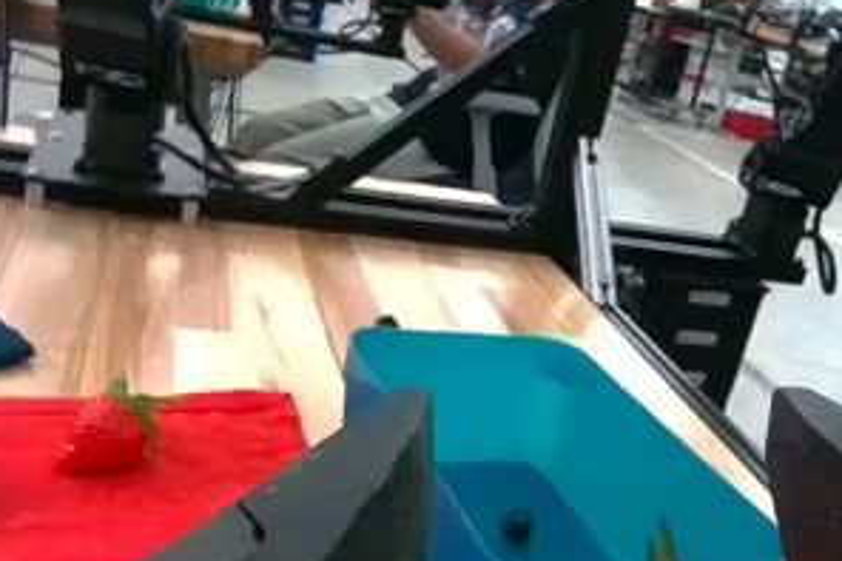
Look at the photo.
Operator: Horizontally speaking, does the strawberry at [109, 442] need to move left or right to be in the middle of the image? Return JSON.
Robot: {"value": "right"}
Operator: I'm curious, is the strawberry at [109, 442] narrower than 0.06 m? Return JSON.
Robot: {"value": true}
